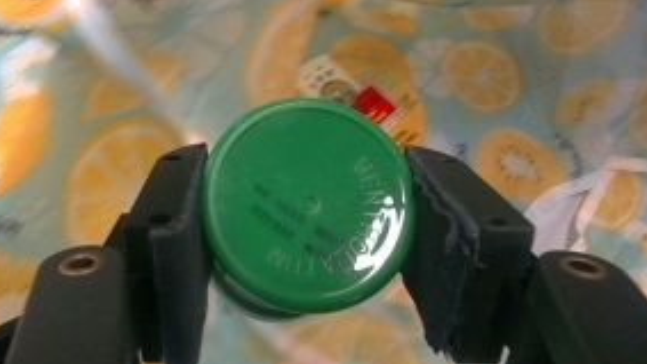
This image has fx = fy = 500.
- will need to grip the green lid, how wide is it
A rough figure will do.
- about 36 mm
- Which sits further from the lens, the cloth or the green lid?
- the cloth
